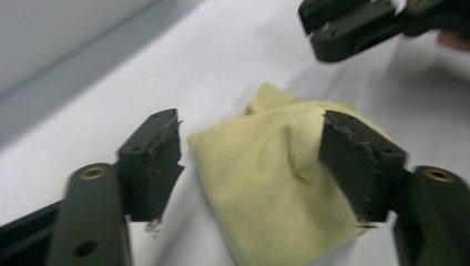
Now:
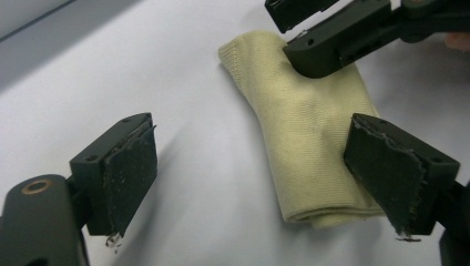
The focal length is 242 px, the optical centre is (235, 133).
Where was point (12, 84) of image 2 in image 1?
[46, 120]
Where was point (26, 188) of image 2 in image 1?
on the gripper
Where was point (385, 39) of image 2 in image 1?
on the gripper
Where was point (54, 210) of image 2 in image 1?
on the gripper
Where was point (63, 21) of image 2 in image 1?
[87, 61]
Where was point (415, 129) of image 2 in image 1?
hidden
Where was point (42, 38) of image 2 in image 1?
[69, 76]
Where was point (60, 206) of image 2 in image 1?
on the gripper
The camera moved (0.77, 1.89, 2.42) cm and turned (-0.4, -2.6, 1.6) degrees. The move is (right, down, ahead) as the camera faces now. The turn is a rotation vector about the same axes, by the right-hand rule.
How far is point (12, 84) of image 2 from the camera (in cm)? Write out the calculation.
Same point in image 1: (46, 120)
Lens distortion: small
Without the rotation = (46, 120) rotated by (0.4, 2.6, -1.6) degrees = (63, 124)
Shift in x = 63 − 12 = 51 px
Pixels from centre = 63 − 235 = -172 px
Depth = (focal length × move right − pixels from centre × move ahead) / shift = (242 × 0.77 − (-172) × 2.42) / 51 = (186.34 − (-416.24)) / 51 = 602.58 / 51 = 11.8 cm
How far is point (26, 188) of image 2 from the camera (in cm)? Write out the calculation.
Same point in image 1: it moves with the camera, so can't triangulate
Estimated depth ≈ 5.5 cm
